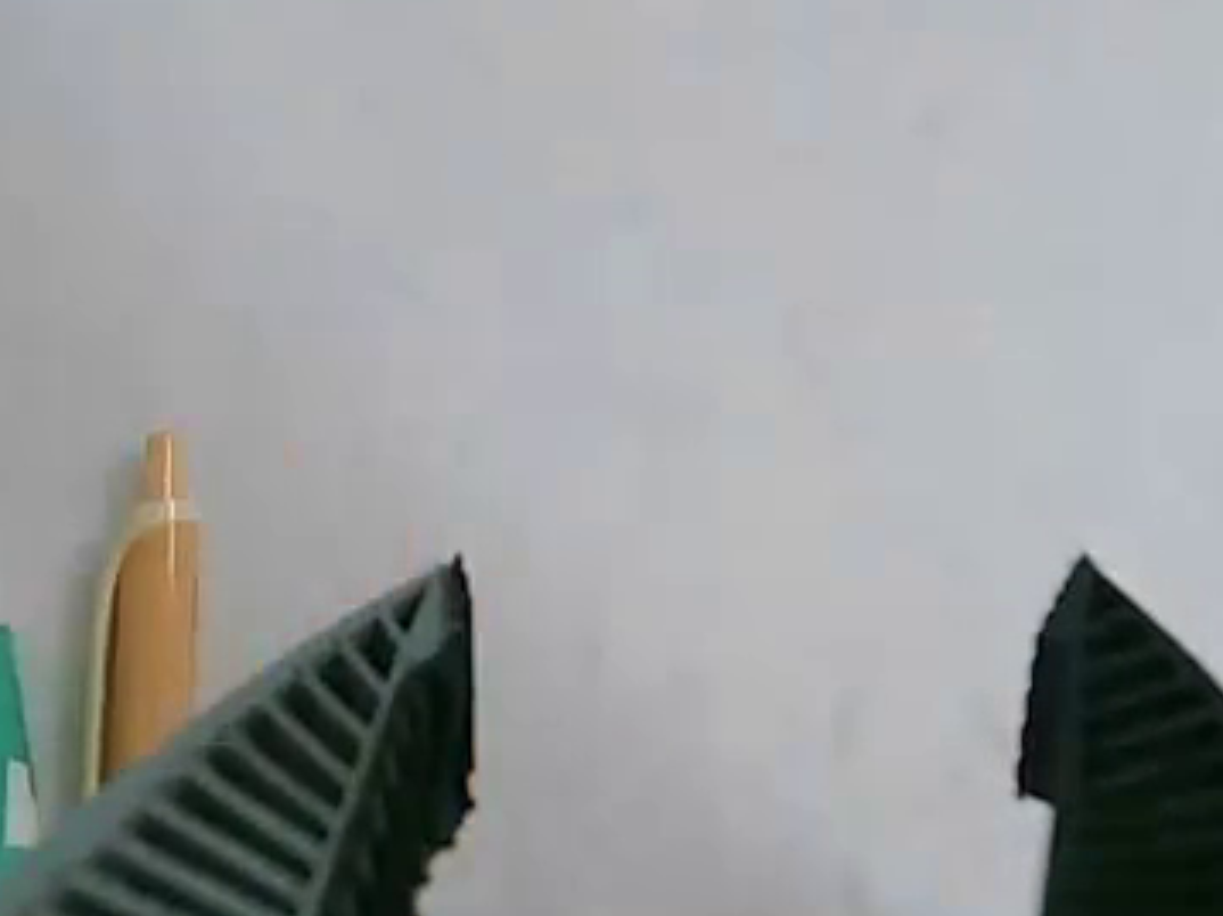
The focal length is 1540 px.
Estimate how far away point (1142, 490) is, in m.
0.278
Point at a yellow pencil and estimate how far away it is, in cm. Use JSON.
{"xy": [148, 630], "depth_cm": 22.2}
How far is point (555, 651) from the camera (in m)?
0.243
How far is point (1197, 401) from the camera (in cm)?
28.7
